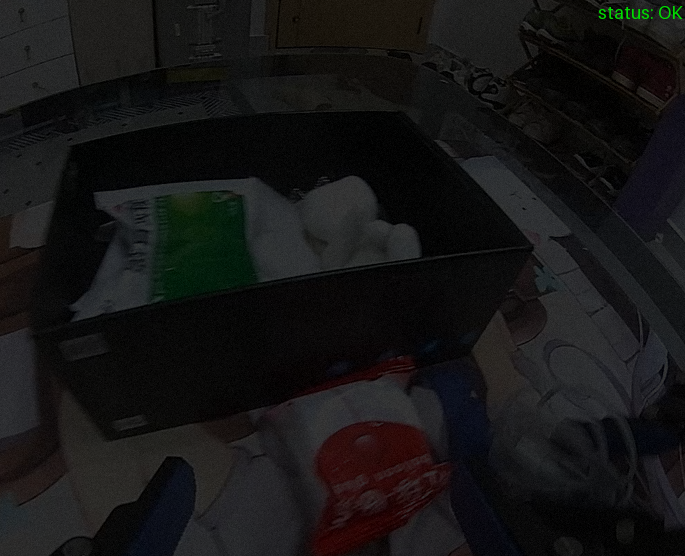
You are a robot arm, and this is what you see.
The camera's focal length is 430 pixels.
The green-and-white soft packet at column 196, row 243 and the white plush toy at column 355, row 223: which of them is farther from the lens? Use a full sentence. Of the two, the green-and-white soft packet at column 196, row 243 and the white plush toy at column 355, row 223, the farther is the white plush toy.
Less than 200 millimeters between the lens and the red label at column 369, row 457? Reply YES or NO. YES.
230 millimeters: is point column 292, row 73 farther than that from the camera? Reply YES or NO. YES.
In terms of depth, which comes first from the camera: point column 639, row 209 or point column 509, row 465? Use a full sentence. Between point column 639, row 209 and point column 509, row 465, the one closer to the camera is point column 509, row 465.
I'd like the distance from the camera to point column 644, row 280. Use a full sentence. Along the camera's viewing axis, point column 644, row 280 is 308 millimeters out.
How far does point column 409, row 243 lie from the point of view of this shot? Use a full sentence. From where the picture was taken, point column 409, row 243 is about 168 millimeters away.
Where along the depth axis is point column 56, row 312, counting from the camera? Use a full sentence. Point column 56, row 312 sits 113 millimeters from the camera.
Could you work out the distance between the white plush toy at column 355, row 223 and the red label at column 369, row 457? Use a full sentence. The white plush toy at column 355, row 223 and the red label at column 369, row 457 are 93 millimeters apart.
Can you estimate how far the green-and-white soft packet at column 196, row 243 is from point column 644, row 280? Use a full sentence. Measured point to point, point column 644, row 280 and the green-and-white soft packet at column 196, row 243 are 357 millimeters apart.
